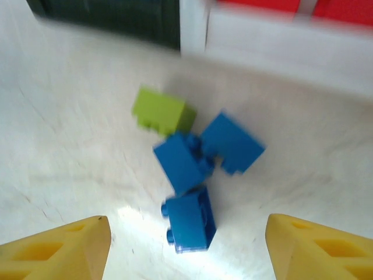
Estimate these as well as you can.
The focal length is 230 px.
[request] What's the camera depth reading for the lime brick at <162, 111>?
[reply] 5 inches.
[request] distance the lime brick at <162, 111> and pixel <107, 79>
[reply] 3 inches.
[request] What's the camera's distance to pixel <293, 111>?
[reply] 6 inches.
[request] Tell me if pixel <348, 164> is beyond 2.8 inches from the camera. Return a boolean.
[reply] True
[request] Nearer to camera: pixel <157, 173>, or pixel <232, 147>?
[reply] Pixel <232, 147>.
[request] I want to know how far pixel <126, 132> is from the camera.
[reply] 7 inches.
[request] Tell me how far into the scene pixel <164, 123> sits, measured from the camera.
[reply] 5 inches.
